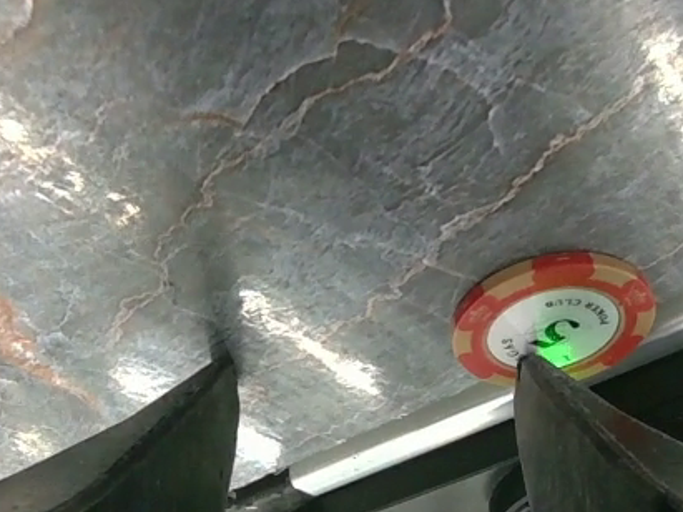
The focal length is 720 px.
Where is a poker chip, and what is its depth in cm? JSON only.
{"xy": [567, 306], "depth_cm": 13.7}
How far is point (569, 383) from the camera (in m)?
0.123
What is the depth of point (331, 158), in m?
0.110
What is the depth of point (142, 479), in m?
0.091
